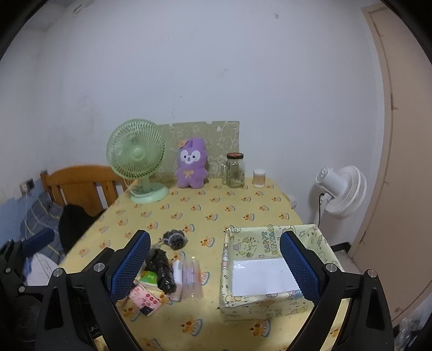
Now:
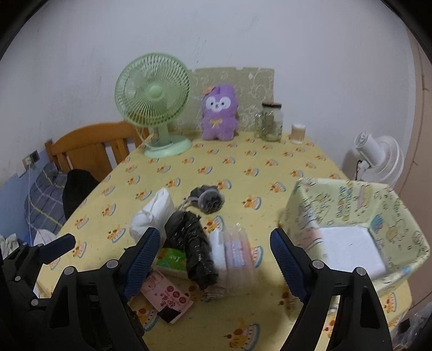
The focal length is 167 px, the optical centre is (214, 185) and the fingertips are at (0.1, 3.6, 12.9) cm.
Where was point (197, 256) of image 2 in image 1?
[161, 274]
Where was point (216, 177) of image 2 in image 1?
[184, 222]
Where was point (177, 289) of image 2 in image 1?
[152, 296]
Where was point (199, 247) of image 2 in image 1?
[163, 269]
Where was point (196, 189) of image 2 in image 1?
[167, 233]
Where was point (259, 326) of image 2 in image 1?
[202, 320]
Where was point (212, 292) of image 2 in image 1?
[172, 297]
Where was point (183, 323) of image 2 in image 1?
[155, 316]
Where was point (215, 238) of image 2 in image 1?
[176, 265]
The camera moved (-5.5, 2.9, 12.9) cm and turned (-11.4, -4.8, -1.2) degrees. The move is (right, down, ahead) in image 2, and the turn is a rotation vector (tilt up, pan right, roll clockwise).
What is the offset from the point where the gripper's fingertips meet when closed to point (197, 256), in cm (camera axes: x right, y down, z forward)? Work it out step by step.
Same point in image 1: (161, 274)
Lens distortion: too large to triangulate
Estimated depth ≈ 15.8 cm
Right of the camera ≈ -1.7 cm
Down from the camera ≈ 7.2 cm
From the fingertips = (right, down, depth) - fingertips = (-1.7, 7.2, 15.8) - (0.1, 3.6, 12.9) = (-1.8, 3.6, 2.9) cm
Would closing now pinch that exact spot? no
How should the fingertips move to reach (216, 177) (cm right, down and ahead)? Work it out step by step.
Same point in image 1: (184, 222)
Lens distortion: small
Without the rotation = (184, 222) rotated by (11.4, 4.8, 1.2) degrees = (198, 187)
Disparity in x = 198 - 216 = -18 px
Pixels from centre = 198 - 214 = -16 px
Depth = (focal length * move right - pixels from centre * move ahead) / disparity = (167 * (-5.5) - (-16) * 12.9) / (-18) = (-918.5 - (-206.4)) / (-18) = -712.1 / (-18) = 39.6 cm
Right of the camera = (x - centre x) * depth / focal length = (216 - 214) * 39.6 / 167 = 0.5 cm
Down from the camera = (y - centre y) * depth / focal length = (177 - 185) * 39.6 / 167 = -1.9 cm
From the fingertips = (right, down, depth) - fingertips = (0.5, -1.9, 39.6) - (0.1, 3.6, 12.9) = (0.4, -5.5, 26.7) cm
Would closing now pinch that exact spot? no
